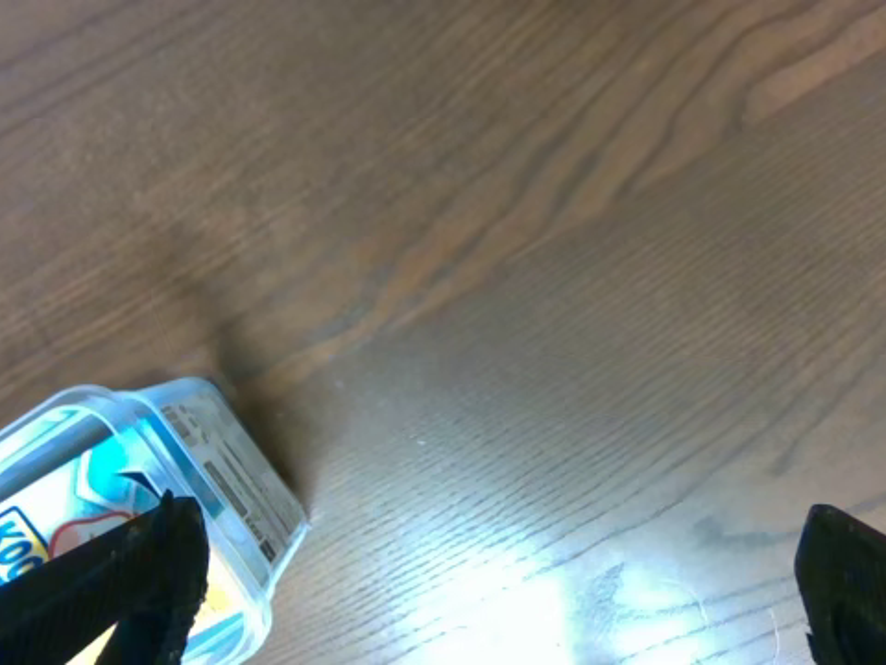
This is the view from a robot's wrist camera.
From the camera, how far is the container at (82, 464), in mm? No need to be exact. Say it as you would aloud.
Three hundred four millimetres.

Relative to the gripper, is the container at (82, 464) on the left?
Yes.

